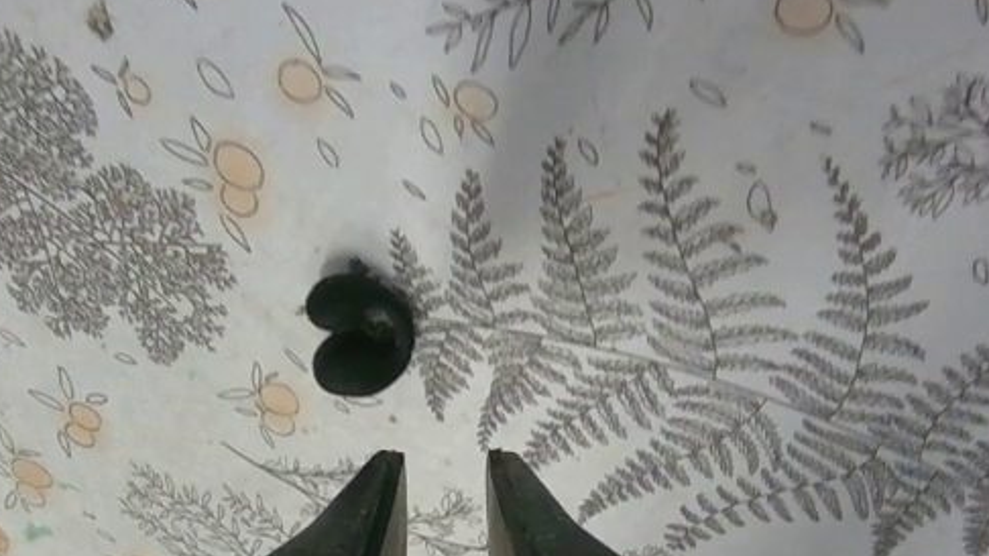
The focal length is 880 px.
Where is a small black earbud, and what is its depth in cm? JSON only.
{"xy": [355, 306], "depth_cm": 18.7}
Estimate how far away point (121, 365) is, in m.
0.221
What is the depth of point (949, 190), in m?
0.147
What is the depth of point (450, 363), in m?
0.194
